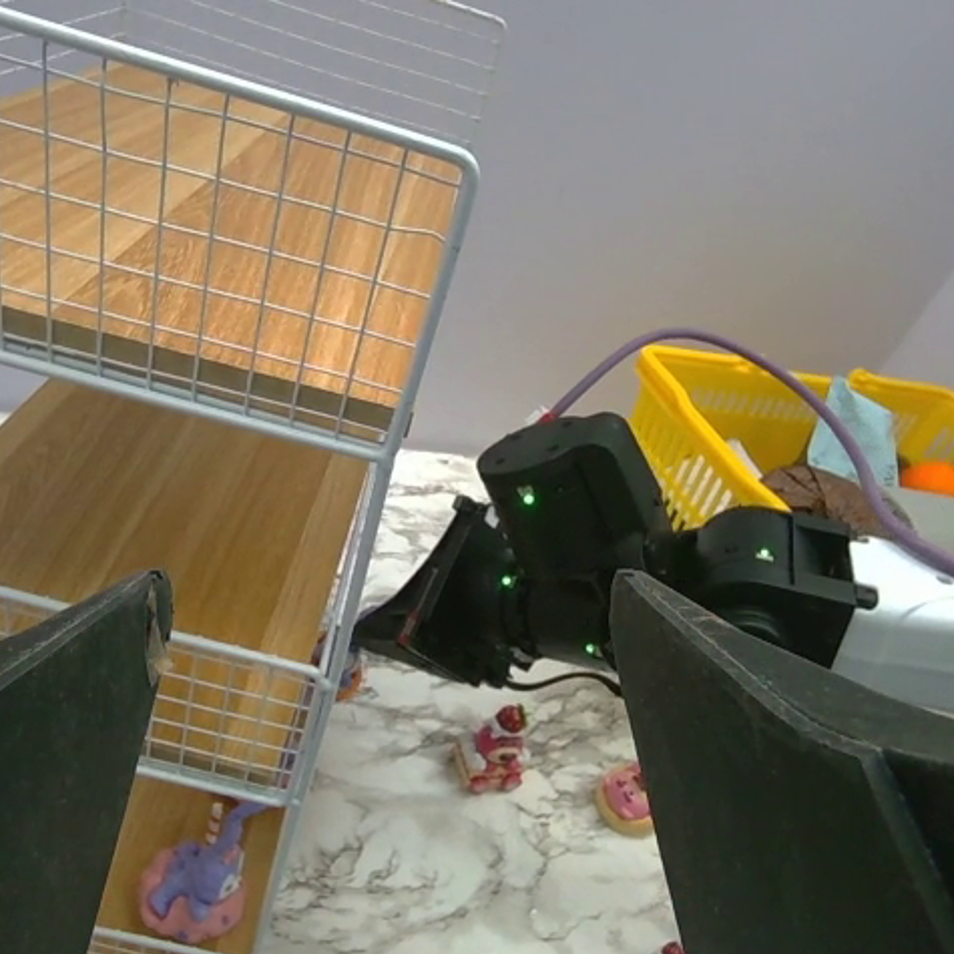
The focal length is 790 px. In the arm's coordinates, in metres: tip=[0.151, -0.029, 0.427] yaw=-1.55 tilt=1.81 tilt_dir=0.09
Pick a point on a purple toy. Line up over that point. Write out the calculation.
Purple toy: at (189, 888)
Spot straight below the gripper: (385, 596)
Offset right in the picture ≈ -0.034 m
Offset up in the picture ≈ 0.118 m, ignoring height (the point only appears below the landing spot because of the viewpoint)
Picture right, in the arm's axes = (cos(yaw), sin(yaw)) = (cos(-1.55), sin(-1.55)) = (0.021, -1.000)
Picture up, in the arm's axes = (-sin(yaw), cos(yaw)) = (1.000, 0.021)
Move = offset right · picture right + offset up · picture up = -0.034 · (0.021, -1.000) + 0.118 · (1.000, 0.021) = (0.117, 0.036) m
Goal = tip + move = (0.151, -0.029) + (0.117, 0.036) = (0.268, 0.007) m
Length of the move = √(0.117² + 0.036²) = 0.122 m
Lined up before the move (within 0.02 m)? 0.122 ≥ 0.02, so no
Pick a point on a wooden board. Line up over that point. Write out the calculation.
Wooden board: at (87, 229)
Spot straight below the gripper: (385, 596)
Offset right in the picture ≈ -0.099 m
Offset up in the picture ≈ 0.129 m
Picture right, in the arm's axes = (cos(yaw), sin(yaw)) = (cos(-1.55), sin(-1.55)) = (0.021, -1.000)
Picture up, in the arm's axes = (-sin(yaw), cos(yaw)) = (1.000, 0.021)
Move = offset right · picture right + offset up · picture up = -0.099 · (0.021, -1.000) + 0.129 · (1.000, 0.021) = (0.127, 0.102) m
Goal = tip + move = (0.151, -0.029) + (0.127, 0.102) = (0.278, 0.073) m
Length of the move = √(0.127² + 0.102²) = 0.163 m
Lined up before the move (within 0.02 m)? 0.163 ≥ 0.02, so no
